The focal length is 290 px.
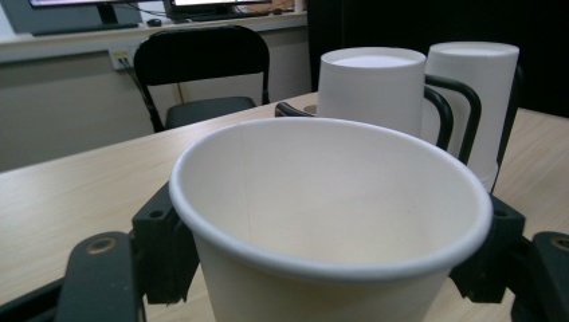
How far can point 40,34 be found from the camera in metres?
1.319

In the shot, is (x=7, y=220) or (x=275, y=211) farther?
(x=7, y=220)

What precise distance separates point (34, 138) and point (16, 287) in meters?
1.334

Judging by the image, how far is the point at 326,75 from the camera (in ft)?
0.495

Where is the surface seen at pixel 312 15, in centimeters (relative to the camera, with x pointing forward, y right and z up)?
(137.8, 12.9, 69.3)

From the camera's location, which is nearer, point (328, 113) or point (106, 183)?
point (328, 113)

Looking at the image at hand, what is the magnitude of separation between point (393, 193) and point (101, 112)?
1519mm

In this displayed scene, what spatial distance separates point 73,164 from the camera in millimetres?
392

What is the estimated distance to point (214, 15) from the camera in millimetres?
1653

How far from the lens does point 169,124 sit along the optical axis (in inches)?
44.71

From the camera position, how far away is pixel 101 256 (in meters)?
0.059

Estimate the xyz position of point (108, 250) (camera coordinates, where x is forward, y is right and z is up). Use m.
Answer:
(0.061, -0.037, -0.019)

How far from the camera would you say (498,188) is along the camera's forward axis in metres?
0.298

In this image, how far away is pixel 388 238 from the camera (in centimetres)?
9.5

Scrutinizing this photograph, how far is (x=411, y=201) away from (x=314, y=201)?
0.105 ft

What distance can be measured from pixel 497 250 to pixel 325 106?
0.107 meters

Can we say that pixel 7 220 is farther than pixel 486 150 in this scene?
Yes
